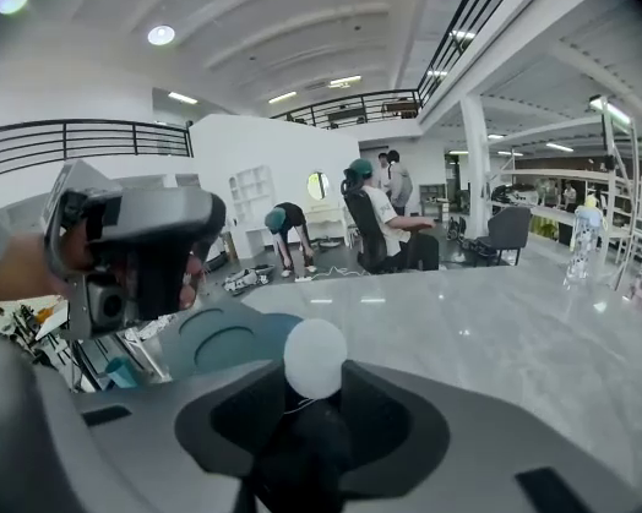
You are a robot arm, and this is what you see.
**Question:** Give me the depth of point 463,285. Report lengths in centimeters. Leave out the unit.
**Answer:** 41.8

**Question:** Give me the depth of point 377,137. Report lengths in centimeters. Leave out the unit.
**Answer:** 447.3

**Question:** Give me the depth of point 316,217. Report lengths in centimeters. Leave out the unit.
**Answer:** 382.1

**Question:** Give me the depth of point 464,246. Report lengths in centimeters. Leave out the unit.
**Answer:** 256.4

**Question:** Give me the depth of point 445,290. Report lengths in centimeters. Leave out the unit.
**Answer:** 41.8

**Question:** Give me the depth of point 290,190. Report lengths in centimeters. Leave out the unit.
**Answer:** 397.8

